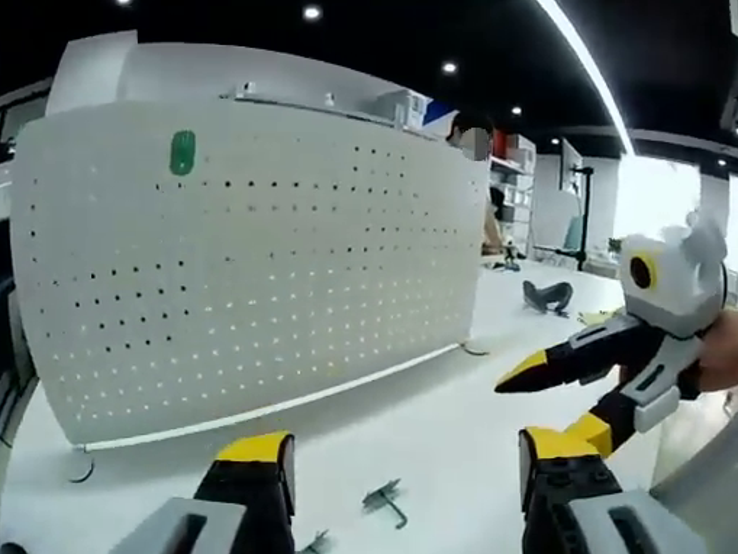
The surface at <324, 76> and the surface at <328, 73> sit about 0.2 feet from each other.
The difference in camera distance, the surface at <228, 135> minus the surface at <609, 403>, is 0.5 feet.
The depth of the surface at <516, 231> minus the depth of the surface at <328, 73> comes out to 6.3 feet.
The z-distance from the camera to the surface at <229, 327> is 1.0 feet.
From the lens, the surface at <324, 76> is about 8.6 feet away.
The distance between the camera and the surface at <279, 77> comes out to 7.8 feet.
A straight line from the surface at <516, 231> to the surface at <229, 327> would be 16.5 feet long.
